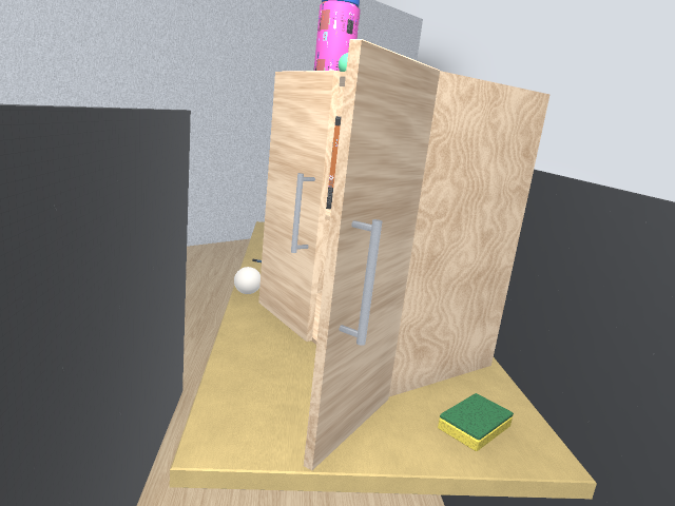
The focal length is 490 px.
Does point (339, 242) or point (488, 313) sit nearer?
point (339, 242)

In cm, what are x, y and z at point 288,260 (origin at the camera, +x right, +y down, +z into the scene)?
(-10.2, 1.6, 101.1)

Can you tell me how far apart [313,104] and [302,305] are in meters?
0.388

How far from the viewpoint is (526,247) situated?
4.148 feet

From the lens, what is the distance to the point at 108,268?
1.107 meters

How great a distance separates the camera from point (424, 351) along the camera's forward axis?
2.737ft

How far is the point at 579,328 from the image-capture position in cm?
101.6

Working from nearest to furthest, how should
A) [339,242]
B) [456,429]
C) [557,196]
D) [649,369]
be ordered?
[339,242], [456,429], [649,369], [557,196]

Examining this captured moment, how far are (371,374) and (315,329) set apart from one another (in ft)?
1.052

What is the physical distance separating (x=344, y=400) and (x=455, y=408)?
8.16 inches

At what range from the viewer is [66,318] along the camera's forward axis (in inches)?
35.91

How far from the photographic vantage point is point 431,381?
34.26 inches

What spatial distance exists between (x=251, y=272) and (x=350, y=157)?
700 millimetres

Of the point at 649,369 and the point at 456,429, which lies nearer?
the point at 456,429

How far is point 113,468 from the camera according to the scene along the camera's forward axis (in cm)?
126.8

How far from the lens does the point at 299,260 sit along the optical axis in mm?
976

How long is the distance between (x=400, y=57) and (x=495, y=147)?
29.7 cm

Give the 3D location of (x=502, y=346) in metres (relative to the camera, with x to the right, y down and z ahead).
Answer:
(0.460, 0.260, 1.353)

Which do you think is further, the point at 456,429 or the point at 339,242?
the point at 456,429

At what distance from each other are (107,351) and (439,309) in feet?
2.617

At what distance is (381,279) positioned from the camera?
2.176 feet

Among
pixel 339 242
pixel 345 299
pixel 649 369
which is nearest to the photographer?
pixel 339 242

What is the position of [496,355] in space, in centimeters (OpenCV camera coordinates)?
(45.4, 29.4, 138.7)
